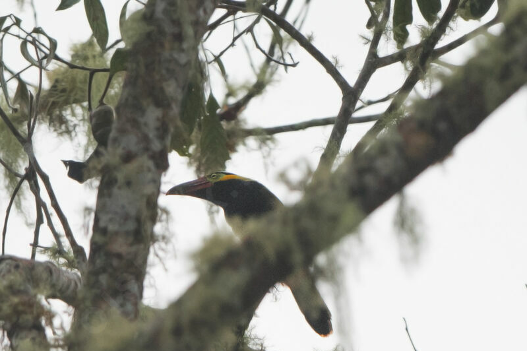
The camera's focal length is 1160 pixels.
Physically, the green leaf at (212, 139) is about ten centimetres in length.
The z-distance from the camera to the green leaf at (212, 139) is one hundred fifty-one centimetres.
